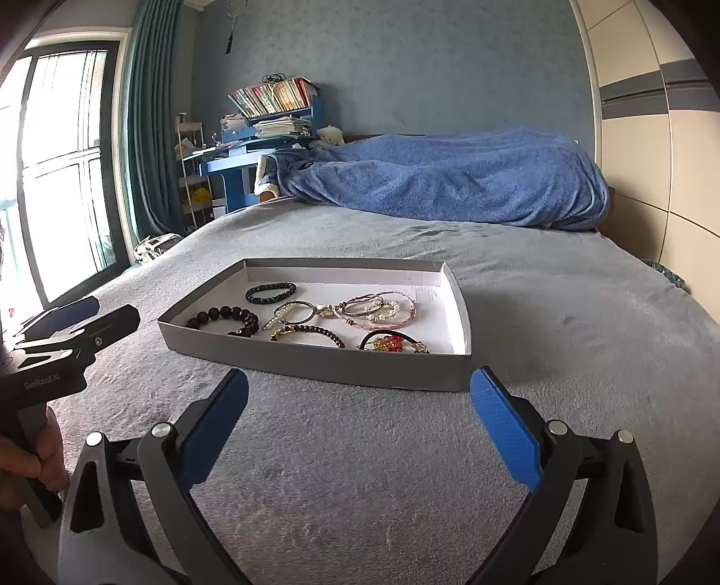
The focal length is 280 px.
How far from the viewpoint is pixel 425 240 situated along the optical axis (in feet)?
1.85

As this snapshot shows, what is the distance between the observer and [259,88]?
1.40 m

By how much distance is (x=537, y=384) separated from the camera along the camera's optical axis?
0.19 m

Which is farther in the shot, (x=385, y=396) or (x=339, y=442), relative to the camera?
(x=385, y=396)

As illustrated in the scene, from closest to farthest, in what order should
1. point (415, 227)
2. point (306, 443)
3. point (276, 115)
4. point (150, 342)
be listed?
1. point (306, 443)
2. point (150, 342)
3. point (415, 227)
4. point (276, 115)

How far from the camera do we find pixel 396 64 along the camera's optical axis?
1313 millimetres

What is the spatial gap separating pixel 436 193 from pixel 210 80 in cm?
221.7

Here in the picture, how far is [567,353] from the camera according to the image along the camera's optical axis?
0.714 feet

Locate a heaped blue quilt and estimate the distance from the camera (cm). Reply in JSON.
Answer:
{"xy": [450, 180], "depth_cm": 87.1}

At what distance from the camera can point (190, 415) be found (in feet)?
0.23

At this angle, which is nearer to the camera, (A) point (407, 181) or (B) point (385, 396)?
(B) point (385, 396)

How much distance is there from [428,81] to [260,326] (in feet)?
5.95

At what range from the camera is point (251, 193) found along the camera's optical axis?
1.87 meters

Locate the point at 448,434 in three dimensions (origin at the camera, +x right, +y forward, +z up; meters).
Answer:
(0.062, 0.162, -0.093)

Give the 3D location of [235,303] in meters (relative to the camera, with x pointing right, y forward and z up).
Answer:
(-0.159, 0.339, -0.011)

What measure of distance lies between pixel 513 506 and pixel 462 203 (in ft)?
2.95

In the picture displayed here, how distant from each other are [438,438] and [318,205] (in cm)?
99.7

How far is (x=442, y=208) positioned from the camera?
34.59 inches
